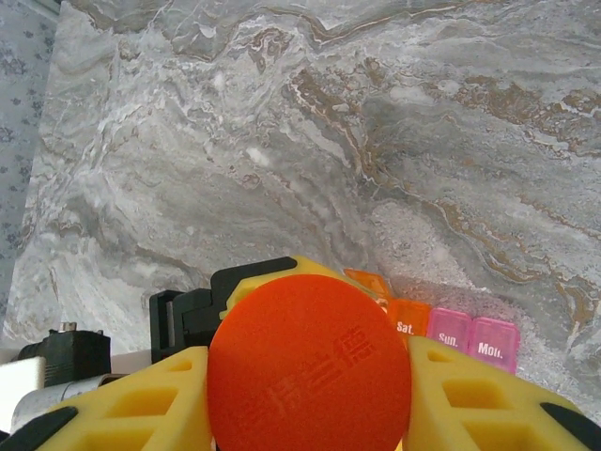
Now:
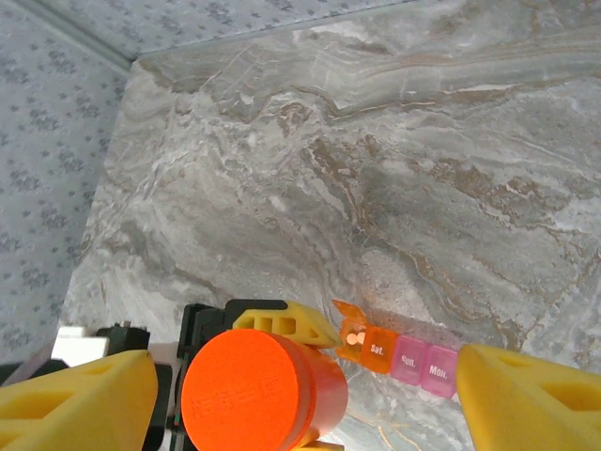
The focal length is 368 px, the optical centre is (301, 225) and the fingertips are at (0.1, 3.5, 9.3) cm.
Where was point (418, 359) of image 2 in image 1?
[461, 336]
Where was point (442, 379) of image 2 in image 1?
[497, 359]
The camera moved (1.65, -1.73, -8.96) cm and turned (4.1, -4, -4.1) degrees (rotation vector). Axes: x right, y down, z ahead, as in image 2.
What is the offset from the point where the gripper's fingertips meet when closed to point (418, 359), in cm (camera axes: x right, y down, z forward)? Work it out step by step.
Same point in image 1: (461, 336)
Lens distortion: small
With the camera's turn undone = (461, 336) rotated by (-4.1, 4, 4.1) degrees = (487, 383)
Disparity in x = 487 − 418 = 69 px
Pixels from centre = 487 − 301 = 186 px
Depth = (focal length × move right − pixels from centre × move ahead) ÷ disparity = (368 × 1.65 − 186 × (-8.96)) ÷ 69 = (607.2 − (-1666.56)) ÷ 69 = 2273.76 ÷ 69 = 33.0 cm
Right of the camera = (x − centre x) × depth ÷ focal length = (418 − 301) × 33.0 ÷ 368 = 10.5 cm
Down from the camera = (y − centre y) × depth ÷ focal length = (359 − 225) × 33.0 ÷ 368 = 12.0 cm
Offset = (right, down, depth) − fingertips = (10.5, 12.0, 33.0) − (0.1, 3.5, 9.3) = (10.4, 8.5, 23.7) cm
Between the fingers? no
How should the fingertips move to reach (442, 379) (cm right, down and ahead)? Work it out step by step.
Same point in image 1: (497, 359)
Lens distortion: small
With the camera's turn undone = (497, 359) rotated by (-4.1, 4, 4.1) degrees = (526, 412)
Disparity in x = 526 − 442 = 84 px
Pixels from centre = 526 − 301 = 225 px
Depth = (focal length × move right − pixels from centre × move ahead) ÷ disparity = (368 × 1.65 − 225 × (-8.96)) ÷ 84 = (607.2 − (-2016)) ÷ 84 = 2623.2 ÷ 84 = 31.2 cm
Right of the camera = (x − centre x) × depth ÷ focal length = (442 − 301) × 31.2 ÷ 368 = 12.0 cm
Down from the camera = (y − centre y) × depth ÷ focal length = (379 − 225) × 31.2 ÷ 368 = 13.1 cm
Offset = (right, down, depth) − fingertips = (12.0, 13.1, 31.2) − (0.1, 3.5, 9.3) = (11.9, 9.6, 21.9) cm
Between the fingers? no
